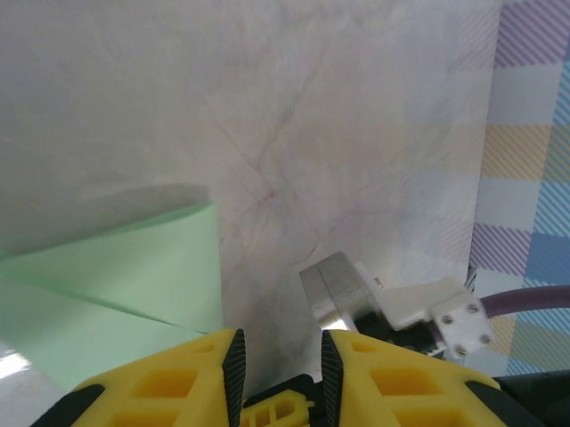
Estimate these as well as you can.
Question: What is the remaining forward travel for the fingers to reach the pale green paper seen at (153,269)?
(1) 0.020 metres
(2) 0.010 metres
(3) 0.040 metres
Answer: 3

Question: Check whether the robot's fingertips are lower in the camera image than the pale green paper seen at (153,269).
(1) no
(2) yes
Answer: 2

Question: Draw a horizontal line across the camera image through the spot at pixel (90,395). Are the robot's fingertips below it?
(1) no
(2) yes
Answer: 1

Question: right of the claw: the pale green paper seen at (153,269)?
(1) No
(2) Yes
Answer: 1

